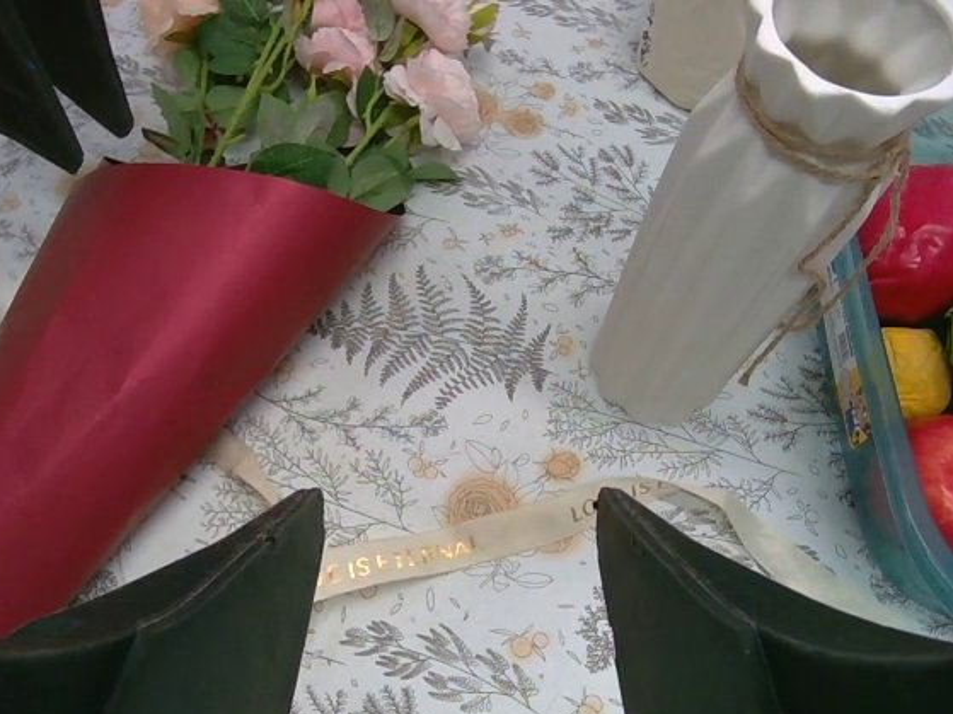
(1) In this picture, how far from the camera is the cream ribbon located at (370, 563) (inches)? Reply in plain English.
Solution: The depth of the cream ribbon located at (370, 563) is 14.5 in.
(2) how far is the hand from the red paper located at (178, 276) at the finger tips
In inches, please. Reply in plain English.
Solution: The red paper located at (178, 276) is located 10.1 in from the end effector's fingertips.
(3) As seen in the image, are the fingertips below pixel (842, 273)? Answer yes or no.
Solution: Yes.
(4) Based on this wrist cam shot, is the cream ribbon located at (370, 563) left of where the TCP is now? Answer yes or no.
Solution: Yes
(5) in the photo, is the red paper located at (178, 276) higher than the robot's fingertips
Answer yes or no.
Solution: Yes.
